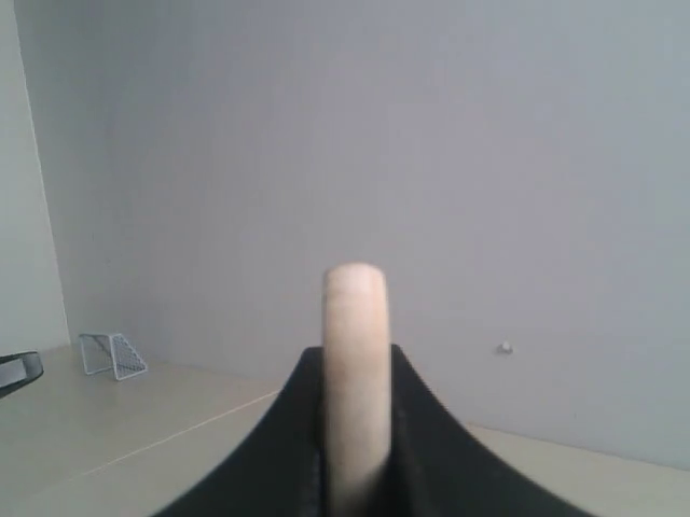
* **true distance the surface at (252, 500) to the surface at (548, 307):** 702 millimetres
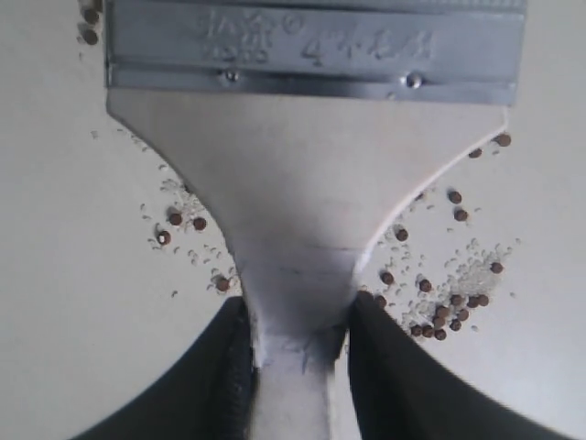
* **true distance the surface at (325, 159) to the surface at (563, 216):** 264 millimetres
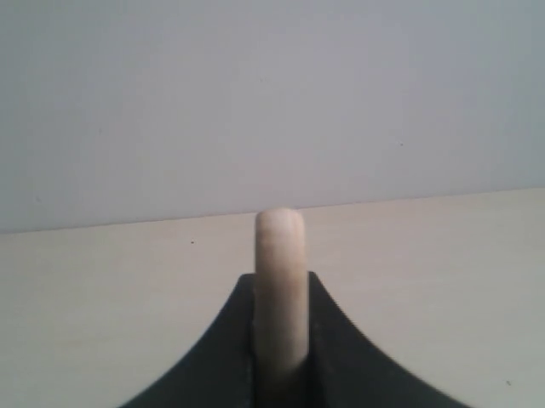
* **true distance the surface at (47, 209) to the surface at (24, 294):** 133 millimetres
